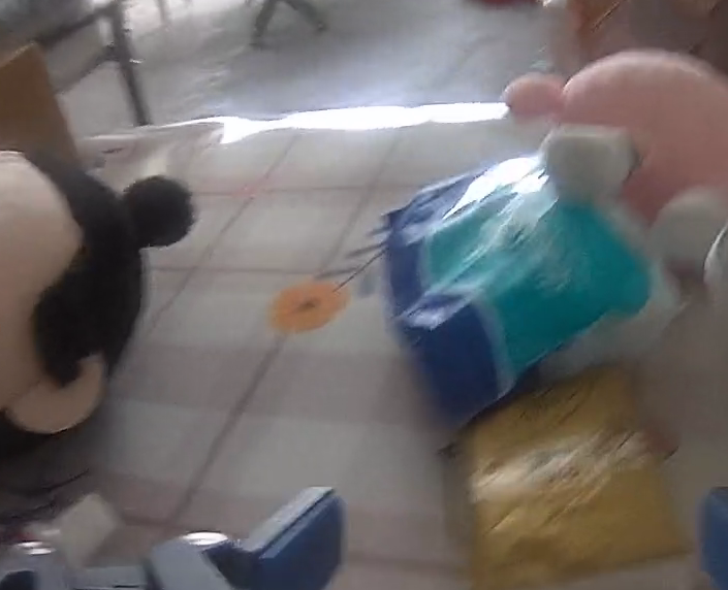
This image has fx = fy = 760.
Operator: Please report the distance between the lens and the gold packet at (571, 501).
a) 5 centimeters b) 11 centimeters c) 7 centimeters d) 18 centimeters
Robot: d) 18 centimeters
Operator: Which is at less depth: the point at (250, 304) or the point at (376, 556)?
a) the point at (250, 304) b) the point at (376, 556)
Robot: b) the point at (376, 556)
Operator: The point at (147, 324) and the gold packet at (571, 501): distance?
a) 22 centimeters b) 34 centimeters c) 52 centimeters
Robot: a) 22 centimeters
Operator: How far is the point at (147, 324) from where the picture was taken?
a) 17 centimeters b) 68 centimeters c) 9 centimeters d) 34 centimeters
Robot: d) 34 centimeters
Operator: Tell me the distance from the viewpoint to the point at (259, 305).
a) 33 centimeters b) 57 centimeters c) 164 centimeters d) 97 centimeters
Robot: a) 33 centimeters
